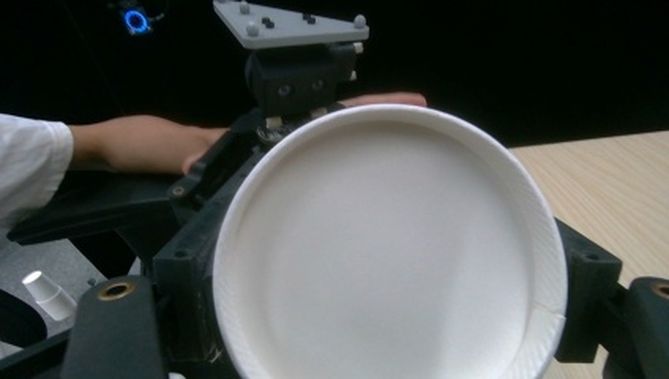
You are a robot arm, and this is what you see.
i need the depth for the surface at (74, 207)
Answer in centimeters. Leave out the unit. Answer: 36.9
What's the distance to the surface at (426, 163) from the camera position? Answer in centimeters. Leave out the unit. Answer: 7.7
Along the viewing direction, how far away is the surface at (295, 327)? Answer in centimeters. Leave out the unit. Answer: 7.5
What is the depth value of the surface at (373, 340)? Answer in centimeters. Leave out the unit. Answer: 7.6
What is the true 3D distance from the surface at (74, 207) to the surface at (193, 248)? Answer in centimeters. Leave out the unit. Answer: 39.3
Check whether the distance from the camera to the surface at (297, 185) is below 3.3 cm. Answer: No.
